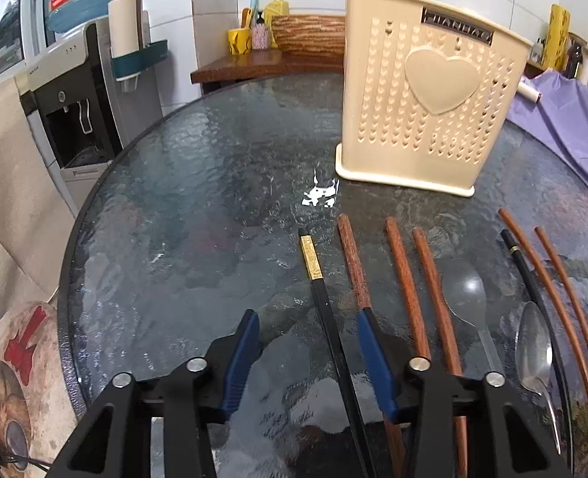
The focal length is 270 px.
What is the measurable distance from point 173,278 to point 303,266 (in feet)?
0.27

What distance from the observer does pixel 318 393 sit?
4.26 inches

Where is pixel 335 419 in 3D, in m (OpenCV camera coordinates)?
(0.018, 0.082, 0.099)

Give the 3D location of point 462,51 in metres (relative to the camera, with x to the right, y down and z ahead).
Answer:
(0.109, -0.126, 0.116)

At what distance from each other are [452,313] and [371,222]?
8.6cm

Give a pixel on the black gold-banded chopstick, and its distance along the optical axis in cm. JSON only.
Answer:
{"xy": [325, 301], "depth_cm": 14.0}

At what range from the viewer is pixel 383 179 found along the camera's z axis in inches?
8.32

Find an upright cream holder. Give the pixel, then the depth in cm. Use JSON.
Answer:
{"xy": [423, 98], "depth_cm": 15.2}

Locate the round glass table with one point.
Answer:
(189, 223)

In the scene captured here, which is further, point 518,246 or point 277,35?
point 277,35

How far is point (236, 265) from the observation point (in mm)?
161

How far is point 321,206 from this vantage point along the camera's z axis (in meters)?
0.20

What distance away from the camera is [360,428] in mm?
95

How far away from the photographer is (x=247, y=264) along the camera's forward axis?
0.16 metres

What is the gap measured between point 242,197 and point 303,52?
641 millimetres

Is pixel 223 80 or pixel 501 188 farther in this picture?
pixel 223 80

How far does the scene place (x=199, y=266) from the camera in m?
0.16

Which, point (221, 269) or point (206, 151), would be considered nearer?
point (221, 269)

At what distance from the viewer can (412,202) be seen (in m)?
0.20

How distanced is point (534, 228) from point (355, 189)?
188 mm
